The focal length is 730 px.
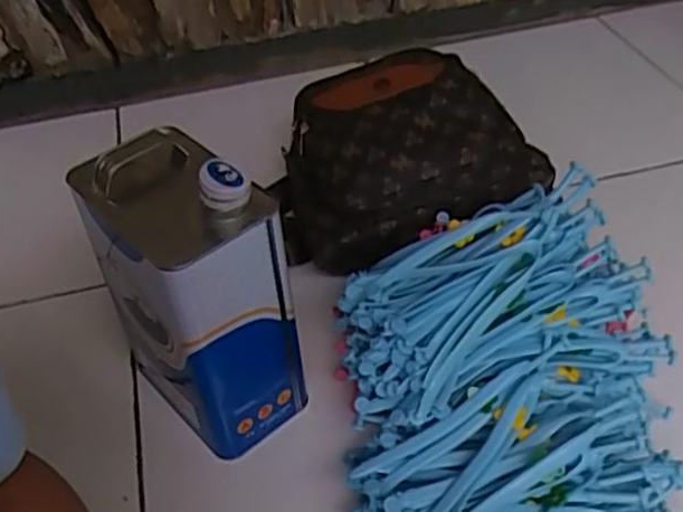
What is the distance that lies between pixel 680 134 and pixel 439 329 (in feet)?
2.285

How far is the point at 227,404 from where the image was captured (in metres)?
0.606

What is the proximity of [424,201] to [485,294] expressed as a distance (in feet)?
0.543

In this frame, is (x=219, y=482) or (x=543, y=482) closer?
(x=543, y=482)

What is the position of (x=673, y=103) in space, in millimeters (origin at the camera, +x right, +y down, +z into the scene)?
(482, -222, 1084)

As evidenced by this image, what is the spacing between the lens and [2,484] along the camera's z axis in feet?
0.967

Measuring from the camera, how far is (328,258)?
0.757 m

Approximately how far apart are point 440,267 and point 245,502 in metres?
0.262

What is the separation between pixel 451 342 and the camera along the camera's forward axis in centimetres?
57.9

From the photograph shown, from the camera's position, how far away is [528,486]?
0.524 metres

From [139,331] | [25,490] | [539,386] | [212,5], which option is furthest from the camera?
[212,5]

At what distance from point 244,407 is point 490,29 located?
2.466 feet

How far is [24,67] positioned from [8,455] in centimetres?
82.8

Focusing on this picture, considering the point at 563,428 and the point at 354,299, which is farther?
the point at 354,299

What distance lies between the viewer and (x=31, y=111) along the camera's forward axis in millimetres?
1022

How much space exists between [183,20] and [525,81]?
51.3cm

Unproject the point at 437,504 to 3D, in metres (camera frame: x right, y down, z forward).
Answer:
(0.069, 0.179, 0.532)

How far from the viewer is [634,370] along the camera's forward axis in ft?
1.961

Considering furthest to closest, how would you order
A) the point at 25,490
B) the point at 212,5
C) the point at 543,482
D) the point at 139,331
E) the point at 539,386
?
the point at 212,5, the point at 139,331, the point at 539,386, the point at 543,482, the point at 25,490

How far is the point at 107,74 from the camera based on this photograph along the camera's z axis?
3.358ft

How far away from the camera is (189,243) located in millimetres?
538

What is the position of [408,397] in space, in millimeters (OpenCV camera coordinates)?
(53, 111, 581)

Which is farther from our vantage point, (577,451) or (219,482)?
(219,482)
